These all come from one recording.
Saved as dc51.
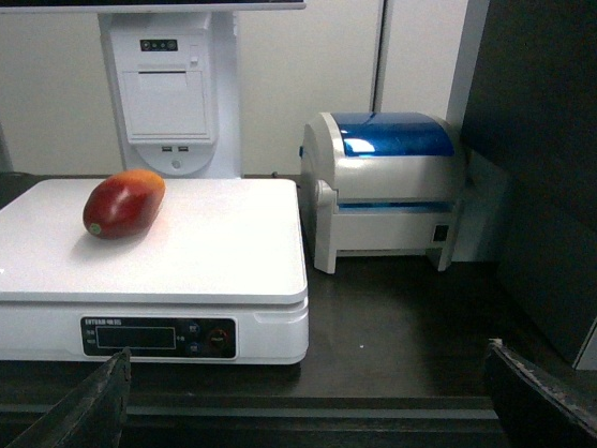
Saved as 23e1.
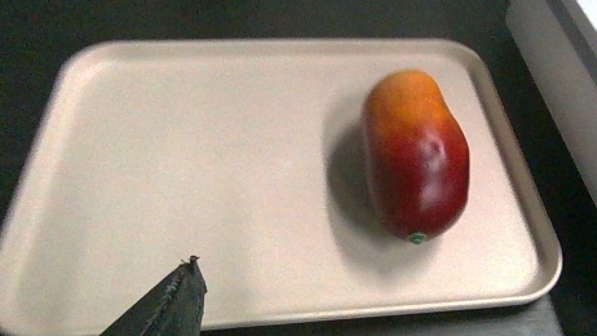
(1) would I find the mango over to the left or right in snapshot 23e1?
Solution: right
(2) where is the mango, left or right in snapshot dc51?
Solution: left
